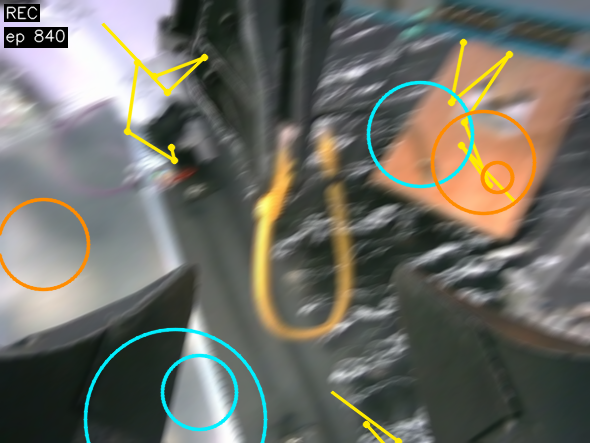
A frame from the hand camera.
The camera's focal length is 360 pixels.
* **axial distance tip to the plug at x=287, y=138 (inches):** 2
